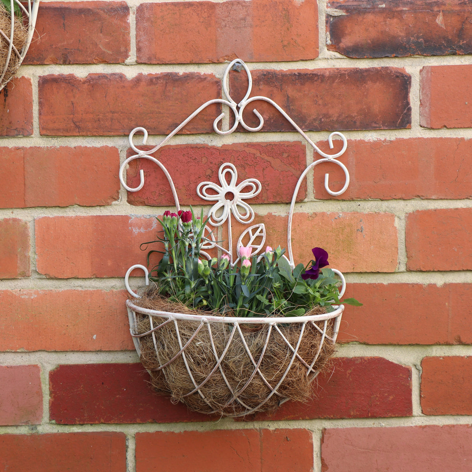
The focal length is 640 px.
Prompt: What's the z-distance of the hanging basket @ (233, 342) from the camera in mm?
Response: 720

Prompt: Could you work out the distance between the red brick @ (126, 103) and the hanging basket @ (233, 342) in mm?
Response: 343

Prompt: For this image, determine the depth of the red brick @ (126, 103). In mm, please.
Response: 832

